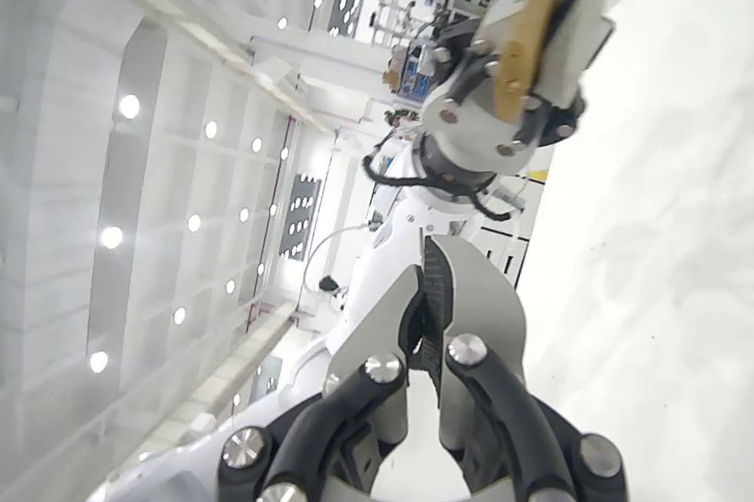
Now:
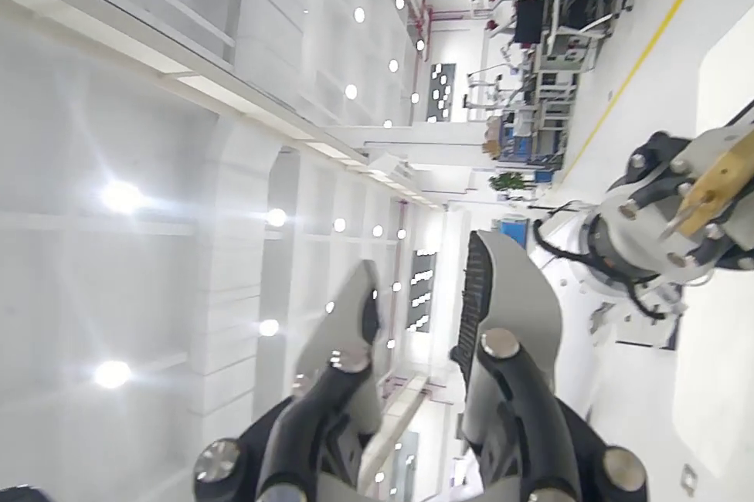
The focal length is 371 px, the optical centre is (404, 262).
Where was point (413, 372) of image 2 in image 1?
[282, 299]
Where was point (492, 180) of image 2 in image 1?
[388, 114]
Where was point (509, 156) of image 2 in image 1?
[408, 92]
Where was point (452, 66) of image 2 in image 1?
out of view
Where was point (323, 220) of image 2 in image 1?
[190, 120]
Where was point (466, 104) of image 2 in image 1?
[373, 24]
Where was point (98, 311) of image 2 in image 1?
out of view
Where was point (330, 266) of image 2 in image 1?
[196, 175]
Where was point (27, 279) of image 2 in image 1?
out of view
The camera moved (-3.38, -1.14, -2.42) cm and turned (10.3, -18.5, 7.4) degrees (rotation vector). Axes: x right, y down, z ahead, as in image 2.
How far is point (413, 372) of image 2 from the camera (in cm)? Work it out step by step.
In image 1: (282, 299)
Lens distortion: small
Without the rotation = (282, 299) rotated by (-10.3, 18.5, -7.4) degrees = (414, 373)
Parallax in x = 414 − 413 = 1 px, too small to triangulate
Depth by eye ≈ 667.1 cm
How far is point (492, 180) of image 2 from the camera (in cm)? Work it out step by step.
In image 1: (388, 114)
Lens distortion: small
Without the rotation = (388, 114) rotated by (-10.3, 18.5, -7.4) degrees = (493, 179)
Parallax in x = 493 − 492 = 1 px, too small to triangulate
Depth by eye ≈ 634.2 cm
